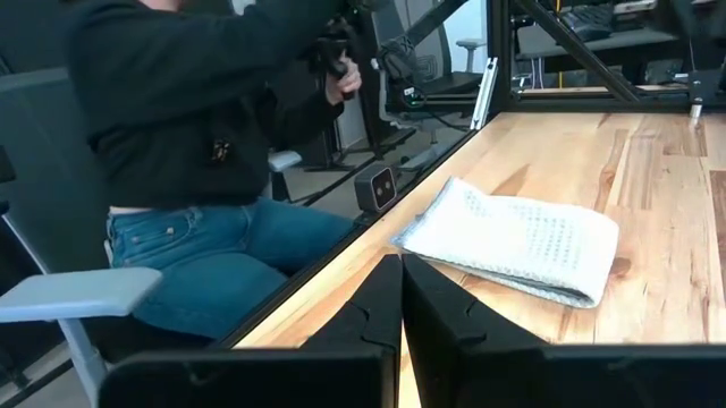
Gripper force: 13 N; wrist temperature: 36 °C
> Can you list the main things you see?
I see a wooden table, a folded white cloth, a seated person, office chairs, a small dark camera-like device and a black frame.
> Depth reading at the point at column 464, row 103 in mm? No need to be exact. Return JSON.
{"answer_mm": 796}
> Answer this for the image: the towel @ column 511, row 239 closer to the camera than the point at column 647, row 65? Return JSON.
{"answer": true}
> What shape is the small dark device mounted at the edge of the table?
It is roughly a cube with rounded corners.
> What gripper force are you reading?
13 N
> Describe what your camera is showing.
A folded white cloth lies on a wooden tabletop in front of my black gripper, while a person in a dark top and jeans sits on the left holding a black device.
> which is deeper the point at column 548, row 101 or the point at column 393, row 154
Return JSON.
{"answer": "point at column 393, row 154"}
